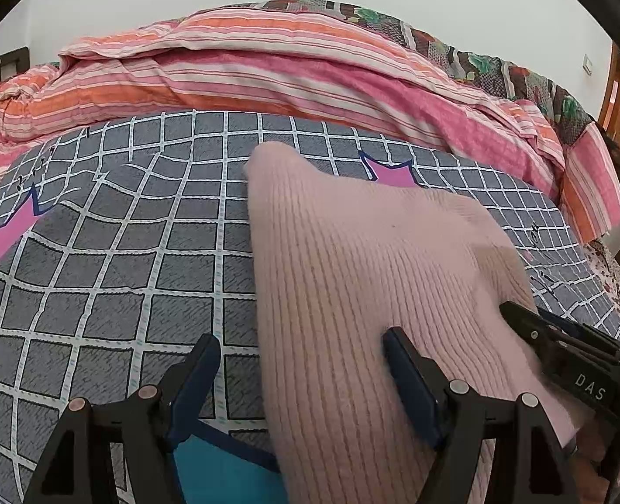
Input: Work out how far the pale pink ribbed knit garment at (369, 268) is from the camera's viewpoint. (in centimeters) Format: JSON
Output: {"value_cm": 13.7}
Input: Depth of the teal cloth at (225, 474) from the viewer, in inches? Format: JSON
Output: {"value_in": 3.0}
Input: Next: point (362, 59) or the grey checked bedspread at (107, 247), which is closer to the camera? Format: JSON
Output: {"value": "grey checked bedspread at (107, 247)"}
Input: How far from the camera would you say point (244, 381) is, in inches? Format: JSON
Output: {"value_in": 4.3}
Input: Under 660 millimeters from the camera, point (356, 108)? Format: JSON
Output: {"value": true}
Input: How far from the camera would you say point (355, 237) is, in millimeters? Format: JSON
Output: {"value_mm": 151}
